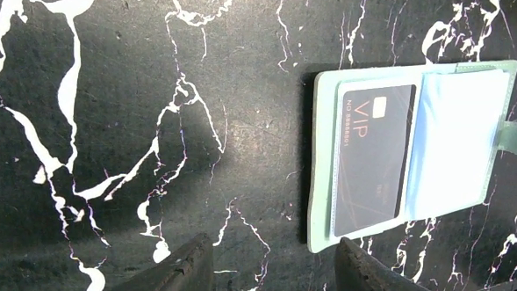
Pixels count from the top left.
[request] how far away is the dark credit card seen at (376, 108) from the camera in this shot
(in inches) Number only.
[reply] 8.2
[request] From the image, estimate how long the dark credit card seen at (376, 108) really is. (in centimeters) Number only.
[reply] 8.4
